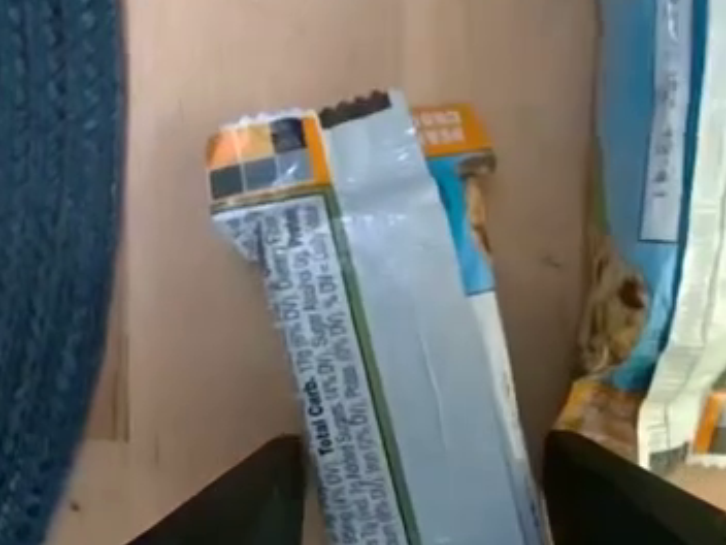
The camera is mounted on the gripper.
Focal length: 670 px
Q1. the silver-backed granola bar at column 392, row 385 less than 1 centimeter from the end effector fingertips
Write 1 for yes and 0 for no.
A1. 0

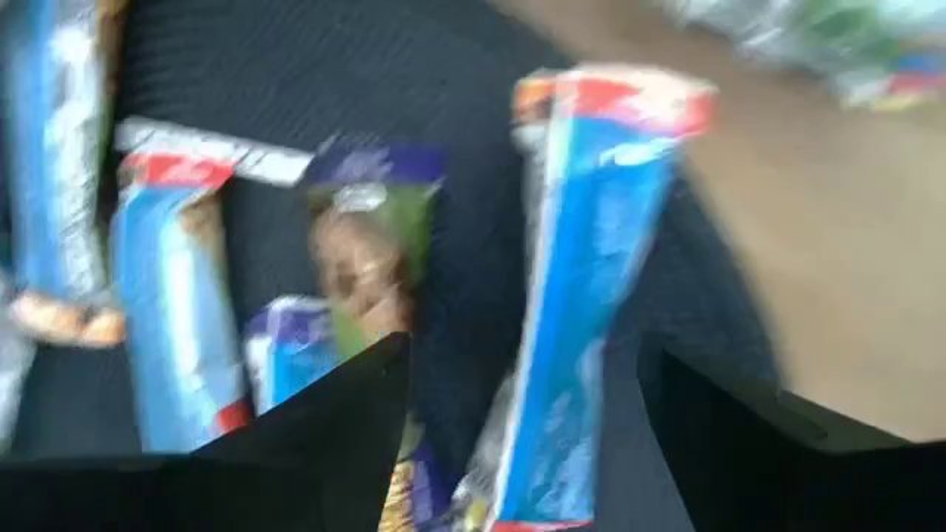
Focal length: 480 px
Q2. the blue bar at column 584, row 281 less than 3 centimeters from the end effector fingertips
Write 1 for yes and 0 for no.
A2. 1

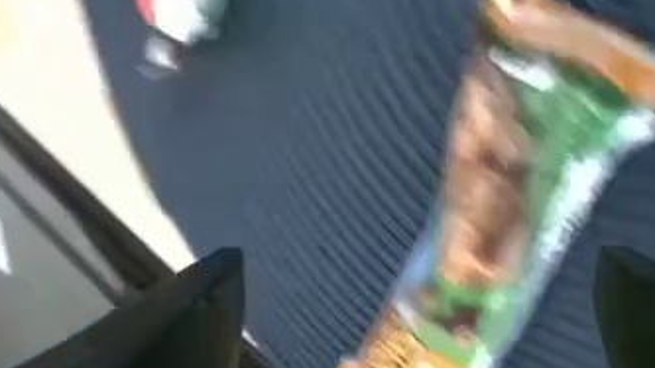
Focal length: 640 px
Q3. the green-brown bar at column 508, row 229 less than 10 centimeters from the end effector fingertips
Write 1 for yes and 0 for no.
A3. 1

